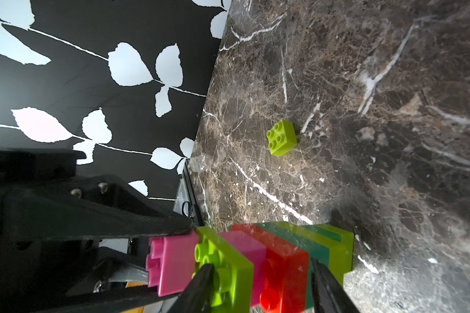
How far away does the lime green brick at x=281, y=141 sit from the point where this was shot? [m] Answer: 0.230 m
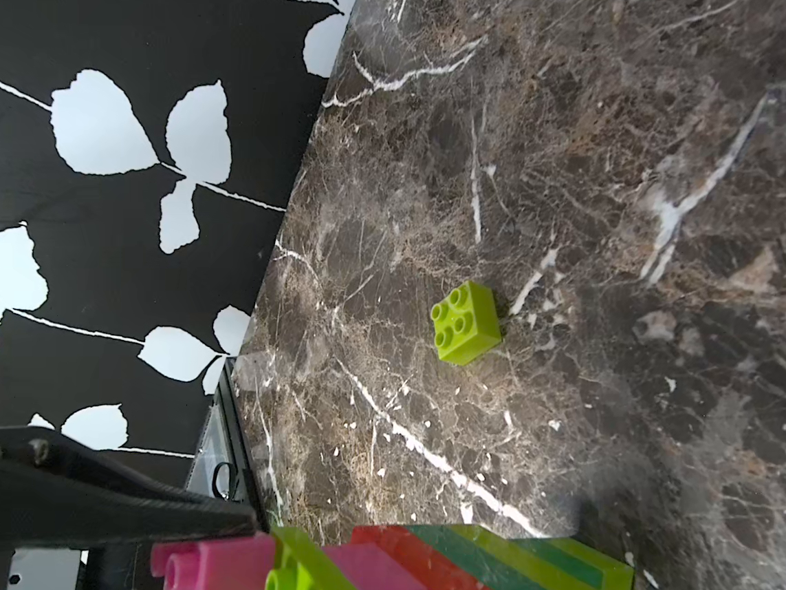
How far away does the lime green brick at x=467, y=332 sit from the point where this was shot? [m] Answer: 0.244 m
